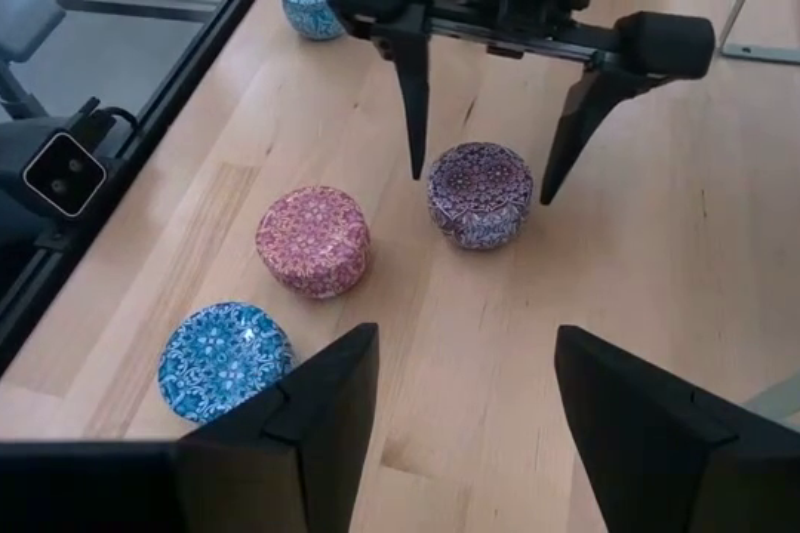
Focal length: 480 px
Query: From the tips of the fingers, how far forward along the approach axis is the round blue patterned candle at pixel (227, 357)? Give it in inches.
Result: 4.3 in.
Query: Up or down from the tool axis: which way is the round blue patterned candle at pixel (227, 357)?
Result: Down.
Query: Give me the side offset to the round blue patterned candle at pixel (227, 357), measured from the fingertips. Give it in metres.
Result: Left by 0.109 m.
